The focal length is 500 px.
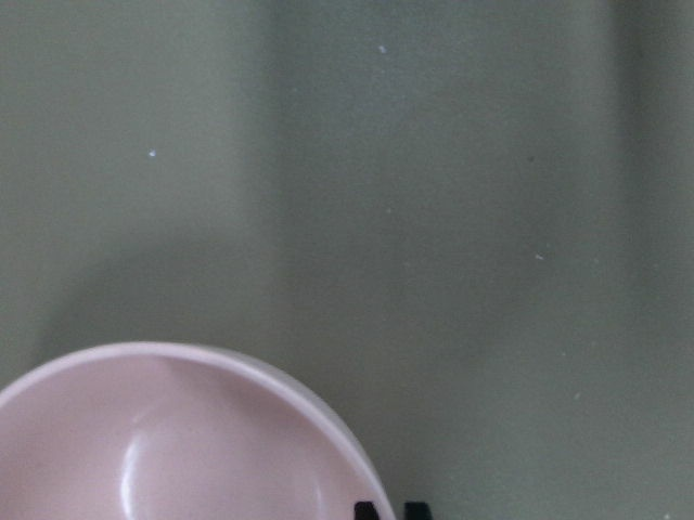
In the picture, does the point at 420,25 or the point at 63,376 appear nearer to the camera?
the point at 63,376

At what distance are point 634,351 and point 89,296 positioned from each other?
0.637ft

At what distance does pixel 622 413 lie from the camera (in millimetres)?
173

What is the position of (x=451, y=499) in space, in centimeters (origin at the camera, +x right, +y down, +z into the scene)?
(3.7, 8.6, 17.7)

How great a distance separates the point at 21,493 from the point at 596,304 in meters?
0.198

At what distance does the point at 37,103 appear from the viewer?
7.12 inches

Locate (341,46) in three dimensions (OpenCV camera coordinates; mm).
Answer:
(-2, -74, 175)

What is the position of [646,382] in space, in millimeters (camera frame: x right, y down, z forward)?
(103, 43, 172)

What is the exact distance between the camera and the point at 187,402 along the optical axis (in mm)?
174

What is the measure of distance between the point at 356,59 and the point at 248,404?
126mm

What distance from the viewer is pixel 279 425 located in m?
0.173

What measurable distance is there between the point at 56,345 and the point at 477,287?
0.154 meters

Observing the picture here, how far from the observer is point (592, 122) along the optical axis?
0.560 feet

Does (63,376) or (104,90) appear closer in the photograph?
(63,376)

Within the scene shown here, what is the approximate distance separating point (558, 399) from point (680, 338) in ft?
0.151

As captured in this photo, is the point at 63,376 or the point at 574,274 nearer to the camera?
the point at 63,376

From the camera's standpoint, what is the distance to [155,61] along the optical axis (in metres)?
0.178

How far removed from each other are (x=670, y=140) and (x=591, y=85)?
0.033 m

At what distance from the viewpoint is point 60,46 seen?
18.0 centimetres

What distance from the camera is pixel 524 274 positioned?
0.570 ft

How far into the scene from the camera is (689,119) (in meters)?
0.169
